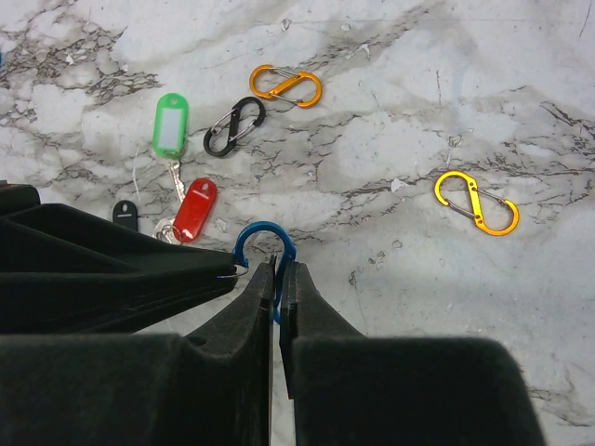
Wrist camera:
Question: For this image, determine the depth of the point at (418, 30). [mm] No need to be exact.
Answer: 226 mm.

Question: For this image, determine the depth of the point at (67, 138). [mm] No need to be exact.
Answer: 297 mm.

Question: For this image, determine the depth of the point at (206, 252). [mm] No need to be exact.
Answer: 145 mm.

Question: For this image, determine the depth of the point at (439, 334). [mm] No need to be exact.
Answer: 224 mm.

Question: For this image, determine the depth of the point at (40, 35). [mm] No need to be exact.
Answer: 304 mm.

